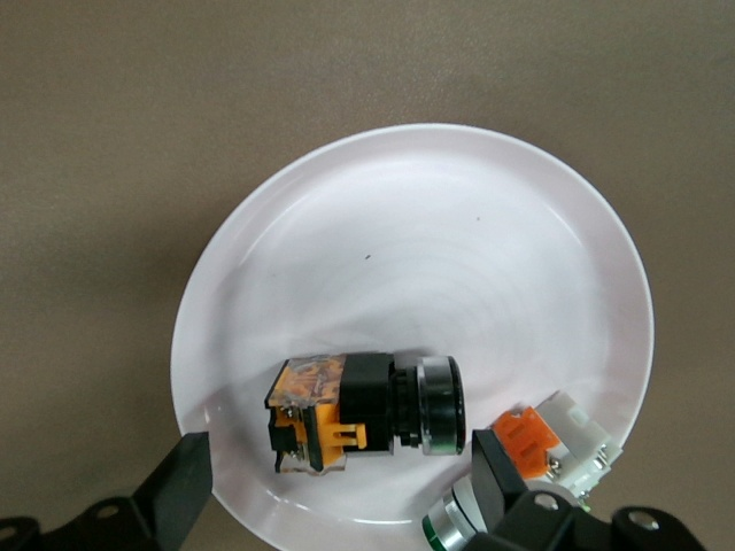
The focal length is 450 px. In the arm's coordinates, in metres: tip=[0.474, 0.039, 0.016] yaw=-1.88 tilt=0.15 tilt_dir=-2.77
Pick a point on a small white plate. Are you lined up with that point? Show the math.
Small white plate: pixel (409, 240)
Going straight down, the gripper lands at: (340, 439)
Gap right in the picture ≈ 0.029 m
Gap up in the picture ≈ 0.070 m
Picture right, in the arm's axes = (cos(yaw), sin(yaw)) = (cos(-1.88), sin(-1.88)) = (-0.304, -0.953)
Picture up, in the arm's axes = (-sin(yaw), cos(yaw)) = (0.953, -0.304)
Move = gap right × picture right + gap up × picture up = 0.029 × (-0.304, -0.953) + 0.070 × (0.953, -0.304) = (0.058, -0.049) m
Goal = tip + move = (0.474, 0.039) + (0.058, -0.049) = (0.532, -0.010) m
Length of the move = √(0.058² + (-0.049)²) = 0.076 m
Lined up (within 0.02 m)? 0.076 ≥ 0.02, so no
